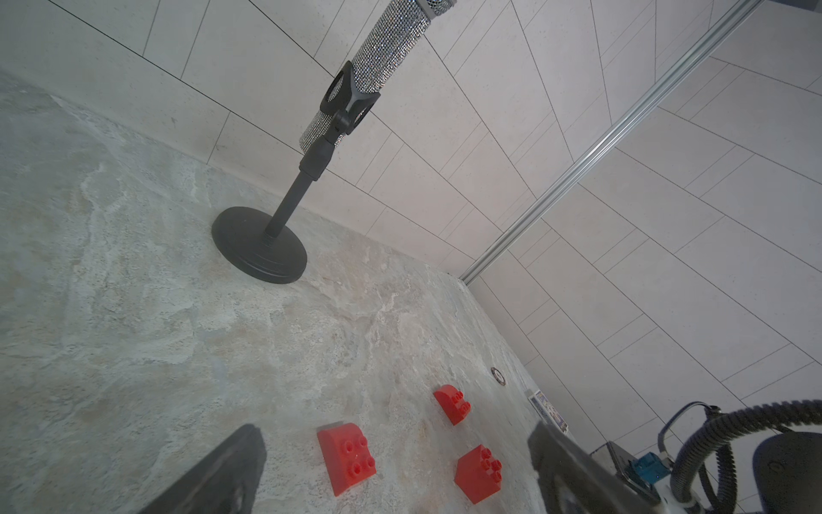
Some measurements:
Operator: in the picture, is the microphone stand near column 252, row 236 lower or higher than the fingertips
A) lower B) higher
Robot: B
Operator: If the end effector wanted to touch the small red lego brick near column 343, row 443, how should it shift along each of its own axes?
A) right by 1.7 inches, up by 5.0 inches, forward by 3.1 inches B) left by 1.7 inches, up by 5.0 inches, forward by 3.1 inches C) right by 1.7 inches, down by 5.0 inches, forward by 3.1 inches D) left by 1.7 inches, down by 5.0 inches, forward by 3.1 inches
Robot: D
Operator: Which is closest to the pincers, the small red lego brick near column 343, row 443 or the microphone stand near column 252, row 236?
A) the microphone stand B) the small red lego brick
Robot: B
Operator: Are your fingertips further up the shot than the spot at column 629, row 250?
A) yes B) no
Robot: B
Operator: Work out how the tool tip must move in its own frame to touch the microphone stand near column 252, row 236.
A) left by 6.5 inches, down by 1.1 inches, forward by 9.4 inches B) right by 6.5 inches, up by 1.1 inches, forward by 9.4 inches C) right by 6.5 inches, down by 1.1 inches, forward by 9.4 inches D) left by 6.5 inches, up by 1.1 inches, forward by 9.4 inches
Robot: A
